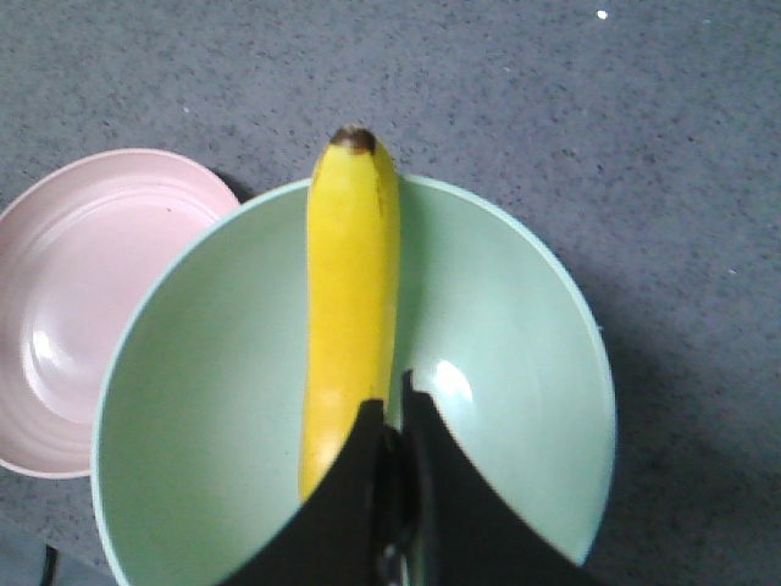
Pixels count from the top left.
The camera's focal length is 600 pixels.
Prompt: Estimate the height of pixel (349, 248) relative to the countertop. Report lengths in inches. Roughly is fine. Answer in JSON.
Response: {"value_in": 4}

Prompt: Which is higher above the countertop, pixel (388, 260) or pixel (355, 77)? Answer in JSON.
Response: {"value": "pixel (388, 260)"}

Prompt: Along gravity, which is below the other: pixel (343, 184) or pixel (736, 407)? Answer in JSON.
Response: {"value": "pixel (736, 407)"}

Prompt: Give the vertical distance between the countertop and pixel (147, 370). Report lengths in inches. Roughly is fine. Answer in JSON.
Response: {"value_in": 3}

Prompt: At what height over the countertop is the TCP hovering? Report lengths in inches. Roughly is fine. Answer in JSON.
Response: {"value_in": 8}

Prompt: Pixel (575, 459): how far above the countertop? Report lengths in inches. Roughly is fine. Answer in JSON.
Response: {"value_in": 3}

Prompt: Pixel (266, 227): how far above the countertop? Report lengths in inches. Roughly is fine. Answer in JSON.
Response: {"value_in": 3}

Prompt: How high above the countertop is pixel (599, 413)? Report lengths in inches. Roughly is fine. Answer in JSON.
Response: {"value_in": 4}

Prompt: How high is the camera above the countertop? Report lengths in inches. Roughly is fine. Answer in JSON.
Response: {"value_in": 12}

